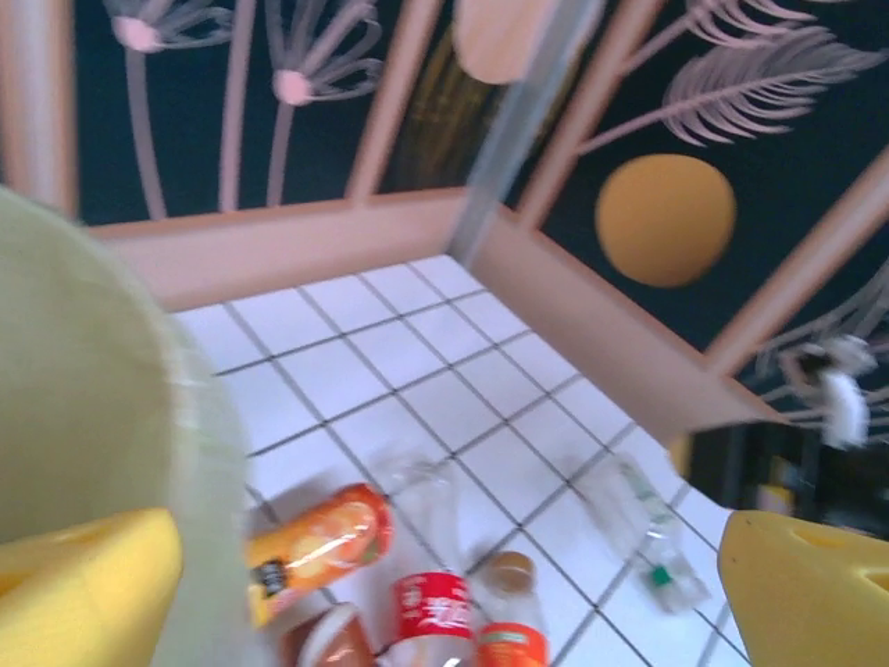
the orange label seen at (x=507, y=645) from gripper fingertips: 36.2 centimeters
lateral correction for the brown cap: right
wrist frame vert delta from the gripper axis to the brown cap: down 31.0 centimeters
camera depth of the brown cap: 46.4 centimeters
